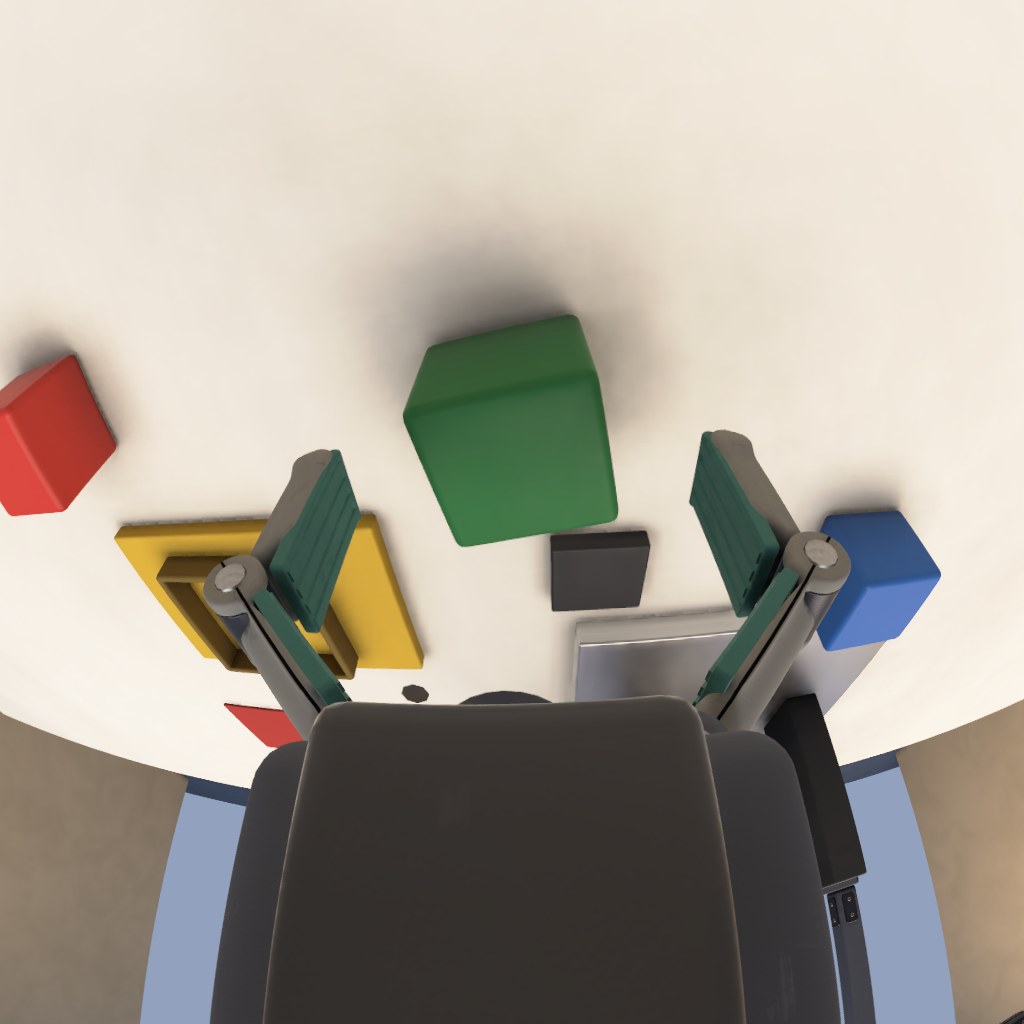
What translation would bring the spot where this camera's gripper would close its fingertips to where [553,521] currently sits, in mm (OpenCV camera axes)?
(12, 14, 36)

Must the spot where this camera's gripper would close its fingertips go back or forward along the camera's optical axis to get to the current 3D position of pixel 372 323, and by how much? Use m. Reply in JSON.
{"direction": "forward", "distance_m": 0.043}

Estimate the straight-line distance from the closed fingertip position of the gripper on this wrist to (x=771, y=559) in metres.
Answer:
0.069

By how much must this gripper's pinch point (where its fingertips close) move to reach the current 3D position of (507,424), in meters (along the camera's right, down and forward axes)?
(-0.004, -0.015, 0.010)

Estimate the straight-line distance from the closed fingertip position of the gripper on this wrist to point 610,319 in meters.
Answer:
0.082

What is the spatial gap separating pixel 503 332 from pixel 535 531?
2.85 inches

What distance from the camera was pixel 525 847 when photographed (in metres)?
0.028

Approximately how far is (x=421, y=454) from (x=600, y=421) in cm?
5.6

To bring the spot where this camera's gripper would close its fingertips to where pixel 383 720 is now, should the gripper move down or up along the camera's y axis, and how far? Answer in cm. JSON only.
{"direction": "down", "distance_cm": 2.7}

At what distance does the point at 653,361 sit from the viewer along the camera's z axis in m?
0.189

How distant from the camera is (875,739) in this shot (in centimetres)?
51.6

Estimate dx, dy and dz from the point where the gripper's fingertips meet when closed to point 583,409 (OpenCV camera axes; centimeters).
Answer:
(1.8, -1.9, 0.7)

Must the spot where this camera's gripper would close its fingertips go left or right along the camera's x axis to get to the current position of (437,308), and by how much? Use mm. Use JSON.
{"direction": "left", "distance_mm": 30}

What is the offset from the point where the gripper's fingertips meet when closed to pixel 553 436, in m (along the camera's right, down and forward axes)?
(0.010, -0.012, 0.013)

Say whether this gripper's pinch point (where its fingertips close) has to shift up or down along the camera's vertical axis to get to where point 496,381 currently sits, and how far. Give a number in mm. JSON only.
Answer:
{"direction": "up", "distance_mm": 27}

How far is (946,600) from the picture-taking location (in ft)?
1.004

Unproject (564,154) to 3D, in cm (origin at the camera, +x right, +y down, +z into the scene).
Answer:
(1.7, -11.9, 13.7)

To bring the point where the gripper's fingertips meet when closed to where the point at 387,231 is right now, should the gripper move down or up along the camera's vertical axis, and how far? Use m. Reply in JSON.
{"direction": "up", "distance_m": 0.088}

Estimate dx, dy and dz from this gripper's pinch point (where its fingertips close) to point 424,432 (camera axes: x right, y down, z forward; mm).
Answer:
(-29, -13, 12)
